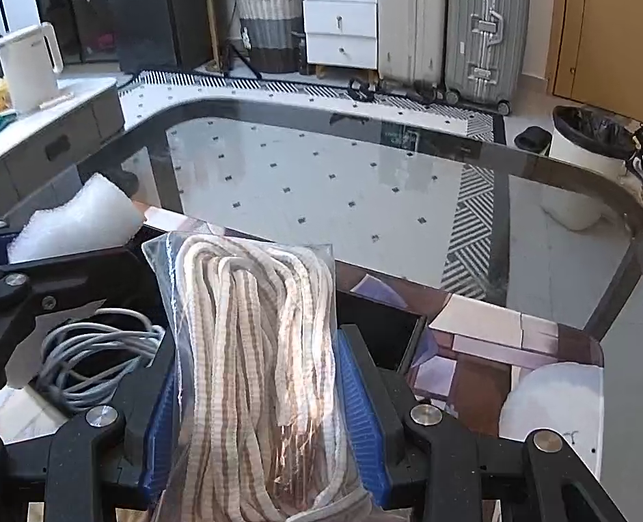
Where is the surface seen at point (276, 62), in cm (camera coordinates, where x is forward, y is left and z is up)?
(195.9, 20.9, 100.7)

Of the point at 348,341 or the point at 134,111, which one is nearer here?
the point at 348,341

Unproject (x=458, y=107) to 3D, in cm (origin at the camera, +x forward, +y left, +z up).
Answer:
(170.2, -62.4, 66.0)

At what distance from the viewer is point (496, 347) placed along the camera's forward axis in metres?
0.27

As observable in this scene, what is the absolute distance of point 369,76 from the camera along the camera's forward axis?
6.071 ft

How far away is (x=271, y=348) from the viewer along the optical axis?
112 mm

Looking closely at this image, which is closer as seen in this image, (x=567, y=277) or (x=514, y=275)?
(x=514, y=275)

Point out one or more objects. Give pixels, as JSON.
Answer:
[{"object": "tabletop", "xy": [379, 177]}]

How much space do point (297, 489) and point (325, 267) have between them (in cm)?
7.2

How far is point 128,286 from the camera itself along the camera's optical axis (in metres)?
0.14

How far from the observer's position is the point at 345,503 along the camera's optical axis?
0.09 meters

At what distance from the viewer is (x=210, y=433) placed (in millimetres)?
91

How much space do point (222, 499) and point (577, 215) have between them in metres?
0.48

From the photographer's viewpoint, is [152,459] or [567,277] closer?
[152,459]

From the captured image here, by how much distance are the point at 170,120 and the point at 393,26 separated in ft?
4.64

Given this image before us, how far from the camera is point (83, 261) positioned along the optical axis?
123 mm

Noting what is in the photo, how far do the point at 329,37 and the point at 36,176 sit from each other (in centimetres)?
144.5

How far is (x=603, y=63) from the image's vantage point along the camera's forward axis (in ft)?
5.54
